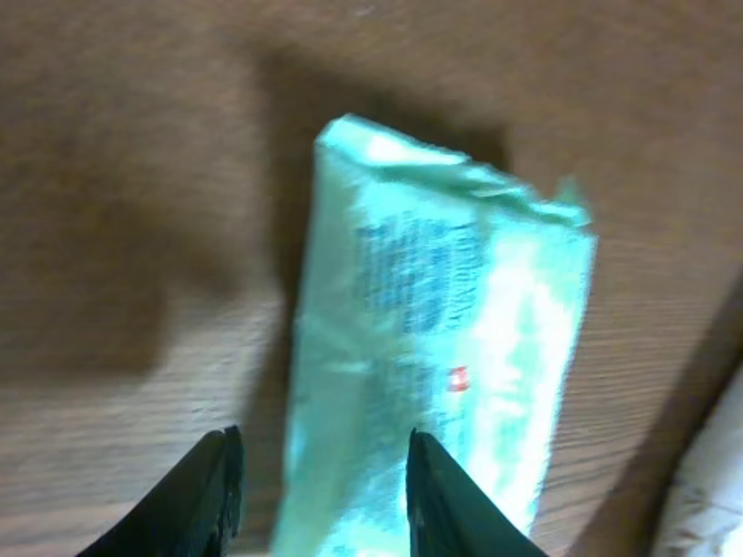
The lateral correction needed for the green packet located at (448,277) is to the right.
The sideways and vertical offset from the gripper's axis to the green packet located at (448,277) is 27 millimetres to the right and 30 millimetres up.
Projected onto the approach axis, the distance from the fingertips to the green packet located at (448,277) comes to 18 millimetres.
